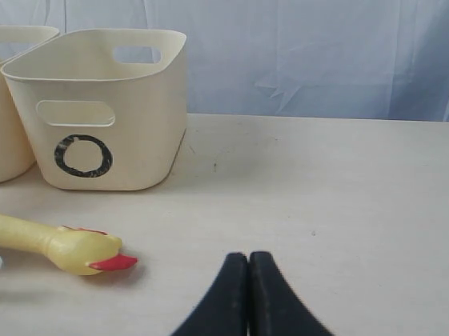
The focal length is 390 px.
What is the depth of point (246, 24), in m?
0.73
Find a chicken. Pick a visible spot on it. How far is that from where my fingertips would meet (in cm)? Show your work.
Where the fingertips would meet: pixel (246, 279), depth: about 12.0 cm
Chicken: pixel (83, 252), depth: about 34.8 cm
Ahead = object depth - fingertip depth = 34.8 - 12.0 = 22.8 cm
Right of the fingertips: about -14.4 cm
Down from the fingertips: about 3.6 cm
Distance = sqrt(ahead^2 + right^2 + down^2) = sqrt(22.8^2 + (-14.4)^2 + 3.6^2) = 27.2 cm
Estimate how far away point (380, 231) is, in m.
0.43
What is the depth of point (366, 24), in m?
0.72
